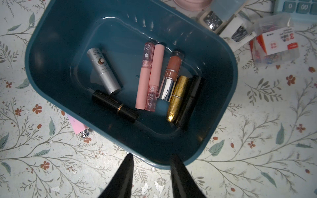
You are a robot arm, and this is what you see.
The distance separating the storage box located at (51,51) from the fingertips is 0.19 m.
